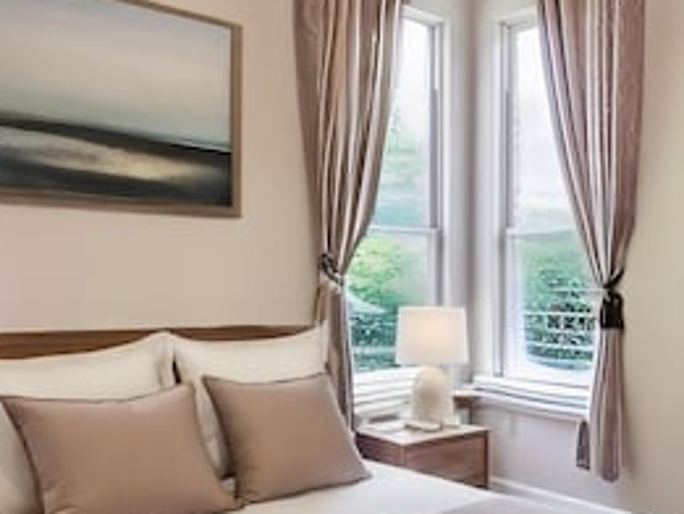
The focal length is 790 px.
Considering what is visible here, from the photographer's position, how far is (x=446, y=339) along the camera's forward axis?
3.45m

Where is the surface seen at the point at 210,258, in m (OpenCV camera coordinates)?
(-0.51, 0.01, 3.35)

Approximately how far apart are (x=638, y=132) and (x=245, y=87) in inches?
68.8

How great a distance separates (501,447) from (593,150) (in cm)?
165

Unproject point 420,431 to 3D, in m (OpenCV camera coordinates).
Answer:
(0.36, 0.78, 3.48)

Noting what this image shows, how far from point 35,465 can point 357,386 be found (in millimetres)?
1906

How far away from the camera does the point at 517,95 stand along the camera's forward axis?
4188 mm

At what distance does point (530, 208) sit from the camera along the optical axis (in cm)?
411

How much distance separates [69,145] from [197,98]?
21.5 inches

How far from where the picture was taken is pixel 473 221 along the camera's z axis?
4327 millimetres

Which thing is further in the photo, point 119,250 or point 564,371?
point 564,371

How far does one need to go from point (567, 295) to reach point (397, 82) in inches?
54.2

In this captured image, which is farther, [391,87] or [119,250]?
[391,87]

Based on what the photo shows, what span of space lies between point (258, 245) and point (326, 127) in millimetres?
609

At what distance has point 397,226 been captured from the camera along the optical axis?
4.06 metres

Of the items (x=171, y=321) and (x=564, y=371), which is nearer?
(x=171, y=321)

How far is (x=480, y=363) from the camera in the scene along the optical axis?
169 inches

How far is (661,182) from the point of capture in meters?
3.39

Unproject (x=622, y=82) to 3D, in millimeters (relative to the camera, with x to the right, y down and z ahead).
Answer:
(1268, -785, 3424)

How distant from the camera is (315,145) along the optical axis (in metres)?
3.58

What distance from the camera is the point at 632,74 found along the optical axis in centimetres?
343
